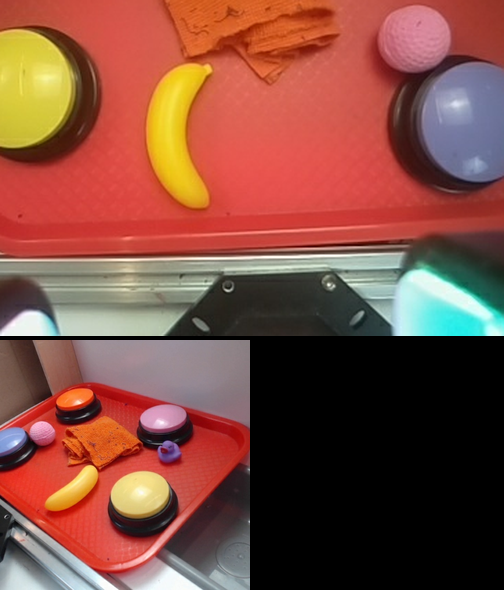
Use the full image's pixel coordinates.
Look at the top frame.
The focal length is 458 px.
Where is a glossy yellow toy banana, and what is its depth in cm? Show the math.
Pixel: (177, 134)
Edge pixels: (176, 199), (179, 65)
Span in pixels = √((179 - 176)² + (199 - 65)²) = 134 px
Physical span ≈ 8.0 cm
Depth = focal length · physical span / span in pixels = 458 · 8.0 / 134 = 27.3 cm
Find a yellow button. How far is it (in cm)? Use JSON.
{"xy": [20, 87], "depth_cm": 25.3}
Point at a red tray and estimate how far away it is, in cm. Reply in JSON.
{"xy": [272, 202], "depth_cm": 28.4}
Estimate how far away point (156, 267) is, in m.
0.27
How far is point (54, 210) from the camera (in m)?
0.28
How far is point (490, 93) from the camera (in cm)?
25.7
